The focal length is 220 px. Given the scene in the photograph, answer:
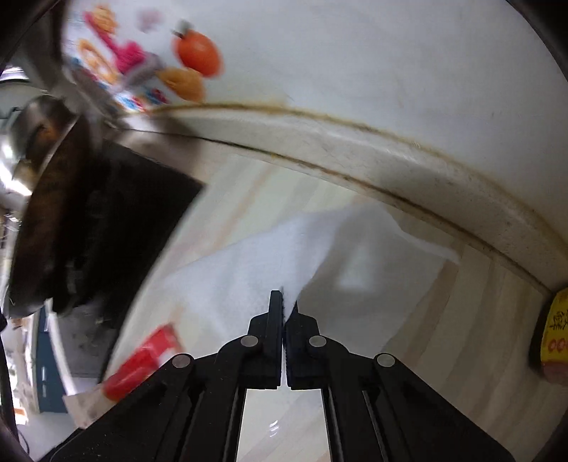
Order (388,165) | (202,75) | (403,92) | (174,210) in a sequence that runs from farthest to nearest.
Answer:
(174,210), (202,75), (388,165), (403,92)

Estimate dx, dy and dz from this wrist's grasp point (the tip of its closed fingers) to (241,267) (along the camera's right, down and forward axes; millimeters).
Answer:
(-29, -19, 15)

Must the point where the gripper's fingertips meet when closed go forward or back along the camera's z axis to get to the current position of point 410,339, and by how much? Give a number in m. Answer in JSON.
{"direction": "back", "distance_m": 0.028}

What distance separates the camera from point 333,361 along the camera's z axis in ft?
0.216

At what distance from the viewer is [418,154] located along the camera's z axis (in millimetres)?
98

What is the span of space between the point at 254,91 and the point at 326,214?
10.6 cm

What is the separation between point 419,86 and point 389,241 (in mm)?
90

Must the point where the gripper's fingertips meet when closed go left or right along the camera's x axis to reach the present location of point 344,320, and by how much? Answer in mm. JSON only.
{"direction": "right", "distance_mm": 33}

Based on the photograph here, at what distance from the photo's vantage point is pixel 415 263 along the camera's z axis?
0.115 m

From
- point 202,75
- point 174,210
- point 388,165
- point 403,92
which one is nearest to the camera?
point 403,92

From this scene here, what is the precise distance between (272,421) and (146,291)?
0.489ft

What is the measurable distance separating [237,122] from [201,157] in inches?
3.02

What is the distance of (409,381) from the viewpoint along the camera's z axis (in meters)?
0.052

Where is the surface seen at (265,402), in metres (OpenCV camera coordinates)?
(-0.011, 0.100, 0.109)

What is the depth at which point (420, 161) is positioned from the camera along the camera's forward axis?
0.098 metres

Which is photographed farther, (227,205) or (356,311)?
(227,205)

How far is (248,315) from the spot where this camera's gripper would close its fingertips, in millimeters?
24

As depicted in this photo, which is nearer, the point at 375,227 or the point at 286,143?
the point at 375,227

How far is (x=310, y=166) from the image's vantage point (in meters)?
0.163

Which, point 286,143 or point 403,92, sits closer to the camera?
point 403,92

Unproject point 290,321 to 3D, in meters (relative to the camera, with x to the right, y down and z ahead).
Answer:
(0.003, 0.036, 0.096)

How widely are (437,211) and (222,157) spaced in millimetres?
198

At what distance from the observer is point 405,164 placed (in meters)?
0.106

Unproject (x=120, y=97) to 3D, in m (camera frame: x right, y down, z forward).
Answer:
(-0.286, -0.251, 0.244)

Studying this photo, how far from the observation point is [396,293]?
0.113 metres

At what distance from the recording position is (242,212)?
0.170 m

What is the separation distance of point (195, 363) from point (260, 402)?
2.91 inches
